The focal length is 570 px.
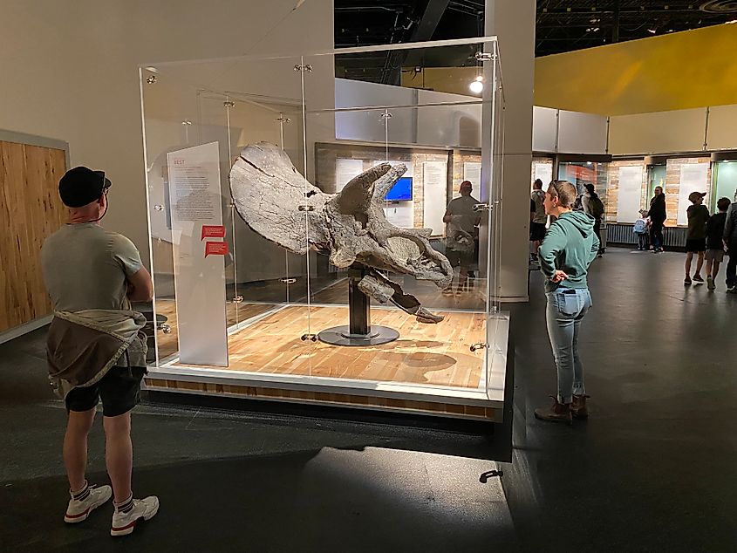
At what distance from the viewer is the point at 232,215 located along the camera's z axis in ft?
14.3

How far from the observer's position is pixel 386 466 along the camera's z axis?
3.12 meters

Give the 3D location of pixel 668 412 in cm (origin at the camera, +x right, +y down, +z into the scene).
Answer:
(203, 92, 388)

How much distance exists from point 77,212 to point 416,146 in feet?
10.7

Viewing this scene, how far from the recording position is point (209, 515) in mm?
2654

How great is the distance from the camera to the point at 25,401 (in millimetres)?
4188

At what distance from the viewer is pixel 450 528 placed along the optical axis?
8.32ft

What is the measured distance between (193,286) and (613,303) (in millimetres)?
5533

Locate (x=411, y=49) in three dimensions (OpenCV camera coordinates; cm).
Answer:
(29, -153, 387)

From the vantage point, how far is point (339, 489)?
9.43 ft

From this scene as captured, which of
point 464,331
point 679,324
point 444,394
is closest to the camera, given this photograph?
point 444,394

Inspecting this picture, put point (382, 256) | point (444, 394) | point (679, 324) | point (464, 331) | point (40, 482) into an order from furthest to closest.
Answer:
point (679, 324)
point (464, 331)
point (382, 256)
point (444, 394)
point (40, 482)

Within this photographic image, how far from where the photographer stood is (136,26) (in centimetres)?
743

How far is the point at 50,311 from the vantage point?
6.76 meters

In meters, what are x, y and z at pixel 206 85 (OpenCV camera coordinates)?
(-1.31, -1.55, 4.64)

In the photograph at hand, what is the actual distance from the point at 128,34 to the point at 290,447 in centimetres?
638

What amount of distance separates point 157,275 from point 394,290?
1794 millimetres

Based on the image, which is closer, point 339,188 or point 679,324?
point 339,188

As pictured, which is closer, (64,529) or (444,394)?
(64,529)

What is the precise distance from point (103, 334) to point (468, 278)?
10.7ft

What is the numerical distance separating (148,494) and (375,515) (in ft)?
3.75

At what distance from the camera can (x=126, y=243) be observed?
240 centimetres

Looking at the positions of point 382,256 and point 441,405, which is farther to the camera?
point 382,256
